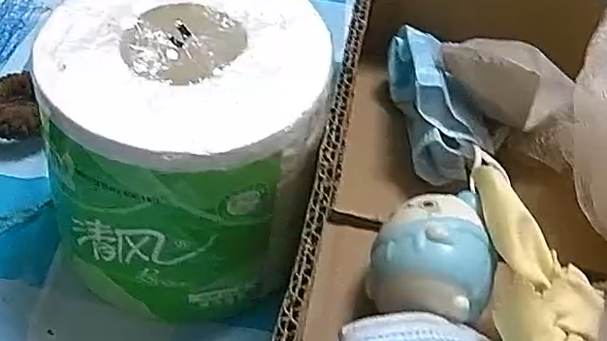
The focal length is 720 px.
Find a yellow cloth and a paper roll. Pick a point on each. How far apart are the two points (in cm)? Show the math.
Yellow cloth: pixel (544, 304), depth ≈ 21.1 cm
Paper roll: pixel (182, 81), depth ≈ 22.0 cm
Difference across the image ≈ 13.5 cm
Depth difference = 22.0 - 21.1 = 0.9 cm
Distance = sqrt(difference across the image^2 + depth difference^2) = sqrt(13.5^2 + 0.9^2) = 13.5 cm
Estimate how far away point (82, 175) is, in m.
0.22
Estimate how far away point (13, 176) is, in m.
0.32
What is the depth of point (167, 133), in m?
0.21
